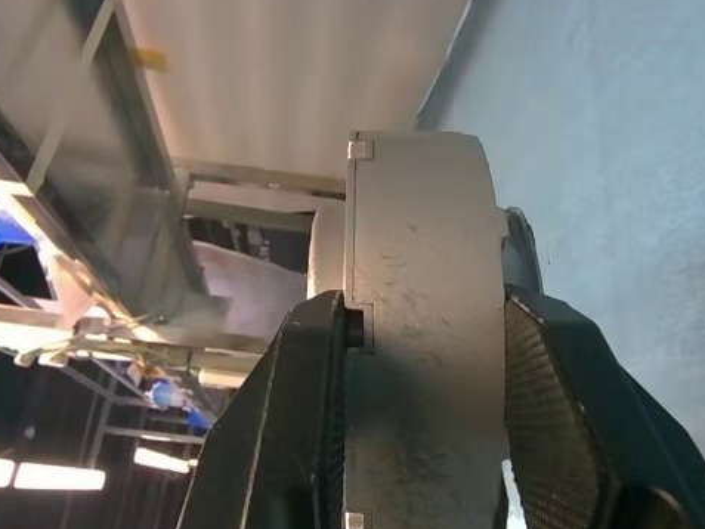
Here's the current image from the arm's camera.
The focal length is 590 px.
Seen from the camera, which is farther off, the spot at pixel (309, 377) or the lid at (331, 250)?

lid at (331, 250)

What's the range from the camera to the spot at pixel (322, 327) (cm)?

7.9

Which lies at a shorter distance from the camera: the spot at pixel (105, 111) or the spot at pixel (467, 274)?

spot at pixel (467, 274)

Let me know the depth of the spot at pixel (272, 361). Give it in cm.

7.6

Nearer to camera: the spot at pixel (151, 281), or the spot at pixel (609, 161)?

spot at pixel (609, 161)

